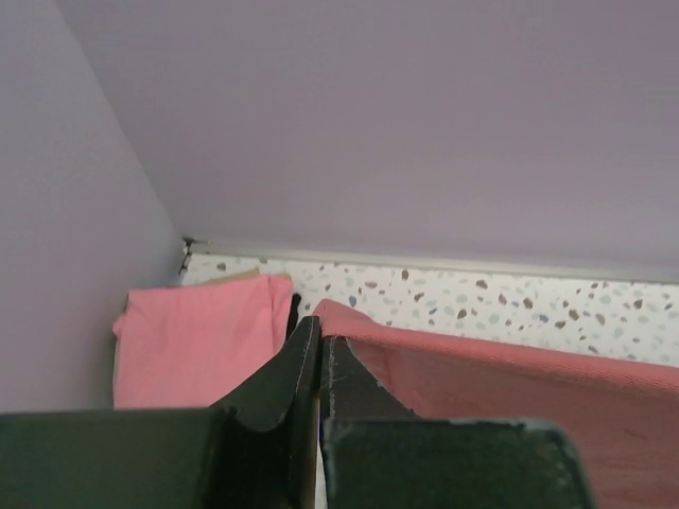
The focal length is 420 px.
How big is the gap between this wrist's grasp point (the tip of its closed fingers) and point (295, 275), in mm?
570

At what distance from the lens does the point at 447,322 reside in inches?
25.76

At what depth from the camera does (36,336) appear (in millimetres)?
457

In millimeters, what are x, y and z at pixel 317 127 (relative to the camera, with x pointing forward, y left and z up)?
(546, 38, 172)

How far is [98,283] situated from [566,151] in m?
0.644

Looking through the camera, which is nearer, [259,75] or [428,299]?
[259,75]

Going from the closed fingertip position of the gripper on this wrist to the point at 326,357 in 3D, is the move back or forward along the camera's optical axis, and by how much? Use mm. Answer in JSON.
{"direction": "back", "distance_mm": 45}

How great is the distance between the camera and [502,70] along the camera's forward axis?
458mm

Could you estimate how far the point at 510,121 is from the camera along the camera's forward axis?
508 millimetres

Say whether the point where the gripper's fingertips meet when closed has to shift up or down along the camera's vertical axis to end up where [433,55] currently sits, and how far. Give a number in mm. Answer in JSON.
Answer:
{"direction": "up", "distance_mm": 248}

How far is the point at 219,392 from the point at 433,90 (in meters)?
0.459

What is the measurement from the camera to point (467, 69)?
462mm

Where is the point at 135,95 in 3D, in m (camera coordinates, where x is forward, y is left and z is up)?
(0.538, 0.277, 0.213)

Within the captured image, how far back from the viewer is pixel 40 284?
0.457m

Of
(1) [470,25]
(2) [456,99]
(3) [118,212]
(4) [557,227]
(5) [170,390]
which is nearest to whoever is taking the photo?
(1) [470,25]

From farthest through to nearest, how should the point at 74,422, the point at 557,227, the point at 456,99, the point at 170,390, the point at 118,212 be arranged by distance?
the point at 557,227
the point at 118,212
the point at 170,390
the point at 456,99
the point at 74,422

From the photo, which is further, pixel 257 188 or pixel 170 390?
pixel 257 188

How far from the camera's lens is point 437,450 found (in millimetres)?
32

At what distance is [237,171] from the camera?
0.624 m

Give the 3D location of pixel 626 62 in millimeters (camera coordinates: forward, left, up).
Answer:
(437, -299, 209)

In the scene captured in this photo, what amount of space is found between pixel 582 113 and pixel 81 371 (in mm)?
705

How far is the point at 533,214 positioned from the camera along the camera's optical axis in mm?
629

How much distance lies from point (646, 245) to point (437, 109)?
430 mm

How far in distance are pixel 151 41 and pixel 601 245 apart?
2.321 feet

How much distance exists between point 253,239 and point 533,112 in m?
0.489

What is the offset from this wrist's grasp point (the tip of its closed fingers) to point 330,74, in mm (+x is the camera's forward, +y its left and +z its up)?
(336, 10, 240)

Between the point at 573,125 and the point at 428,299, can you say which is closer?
the point at 573,125
